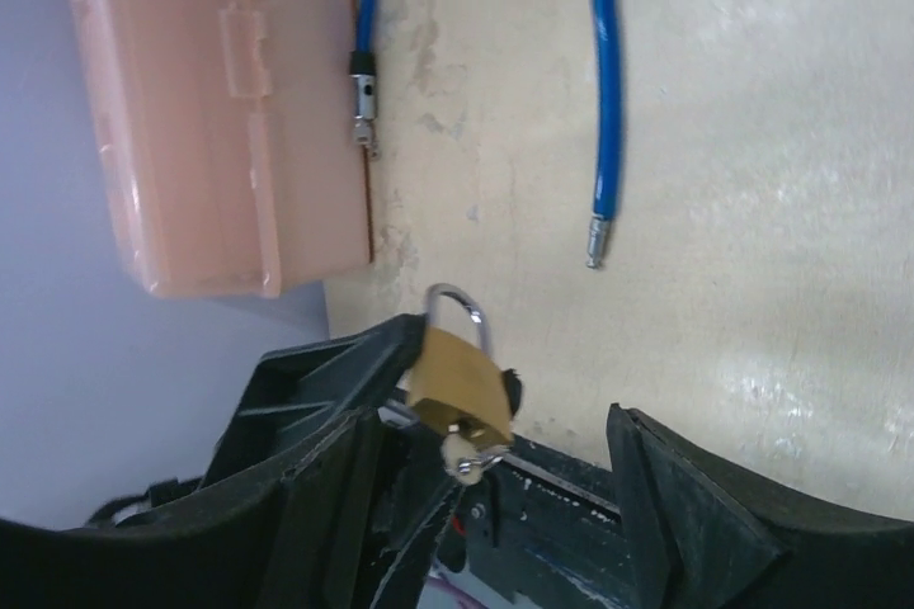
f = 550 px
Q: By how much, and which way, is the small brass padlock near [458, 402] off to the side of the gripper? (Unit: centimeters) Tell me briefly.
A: 1.0 cm to the left, roughly.
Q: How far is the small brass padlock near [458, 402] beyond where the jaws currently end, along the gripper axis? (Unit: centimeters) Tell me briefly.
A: 0.8 cm in the pointing direction.
